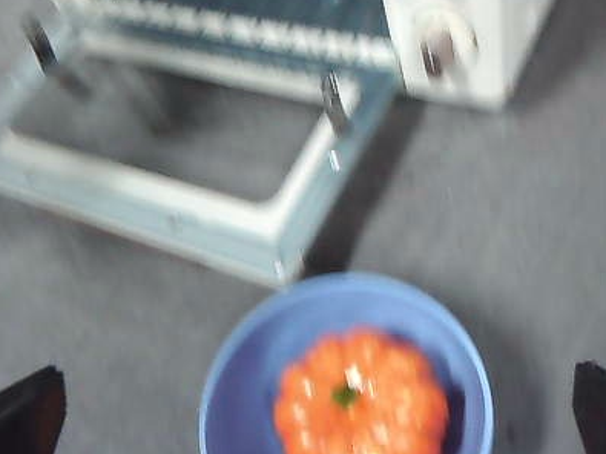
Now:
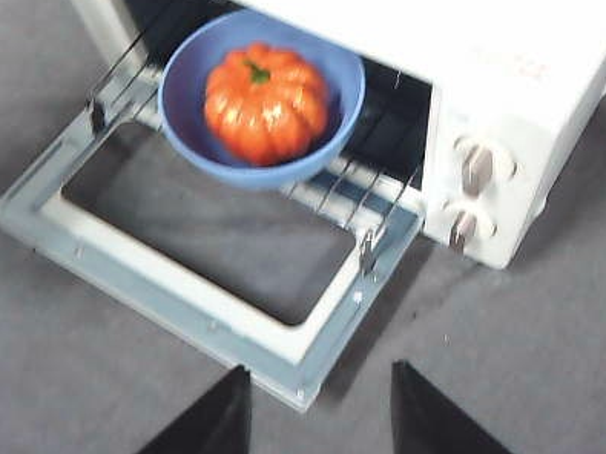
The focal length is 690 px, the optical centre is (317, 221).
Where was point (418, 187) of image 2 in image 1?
[386, 33]
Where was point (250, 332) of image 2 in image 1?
[218, 219]
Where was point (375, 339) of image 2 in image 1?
[369, 216]
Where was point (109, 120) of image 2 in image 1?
[57, 50]
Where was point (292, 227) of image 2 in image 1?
[266, 125]
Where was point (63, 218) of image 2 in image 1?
[15, 151]
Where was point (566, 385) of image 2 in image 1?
[602, 219]
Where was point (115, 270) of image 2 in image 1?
[70, 188]
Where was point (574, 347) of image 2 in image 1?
[605, 177]
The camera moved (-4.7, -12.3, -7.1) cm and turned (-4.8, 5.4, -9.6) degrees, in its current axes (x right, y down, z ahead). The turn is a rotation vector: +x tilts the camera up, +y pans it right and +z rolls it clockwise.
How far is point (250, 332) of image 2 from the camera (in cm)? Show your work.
Match in image 1: (218, 219)
Lens distortion: small
Without the rotation = (218, 219) rotated by (4.8, -5.4, 9.6) degrees = (157, 138)
Disparity in y = 138 − 332 = -194 px
Pixels from centre = 138 − 221 = -83 px
Depth = (focal length × move down − pixels from centre × move ahead) / disparity = (690 × (-12.3) − (-83) × (-7.1)) / (-194) = (-8487 − 589.3) / (-194) = -9076.3 / (-194) = 46.8 cm
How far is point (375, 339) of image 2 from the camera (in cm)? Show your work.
Match in image 1: (369, 216)
Lens distortion: small
Without the rotation = (369, 216) rotated by (4.8, -5.4, 9.6) degrees = (309, 162)
Disparity in y = 162 − 339 = -177 px
Pixels from centre = 162 − 221 = -59 px
Depth = (focal length × move down − pixels from centre × move ahead) / disparity = (690 × (-12.3) − (-59) × (-7.1)) / (-177) = (-8487 − 418.9) / (-177) = -8905.9 / (-177) = 50.3 cm
